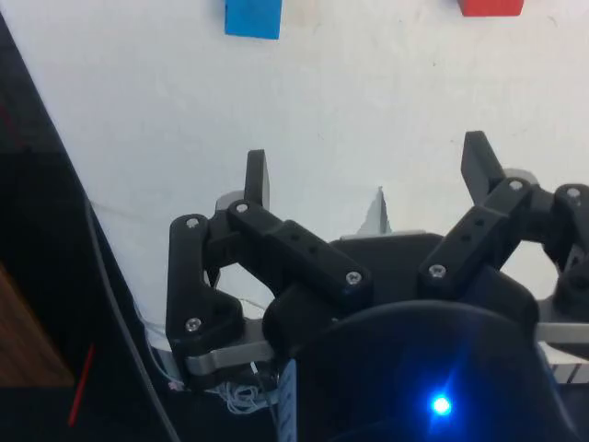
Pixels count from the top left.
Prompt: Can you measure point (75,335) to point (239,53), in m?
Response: 0.837 meters

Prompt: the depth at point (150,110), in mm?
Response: 626 millimeters

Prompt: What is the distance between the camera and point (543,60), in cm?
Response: 57.6 centimeters

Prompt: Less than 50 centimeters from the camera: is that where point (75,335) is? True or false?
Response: false

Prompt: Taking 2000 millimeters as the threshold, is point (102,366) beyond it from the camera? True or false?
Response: false

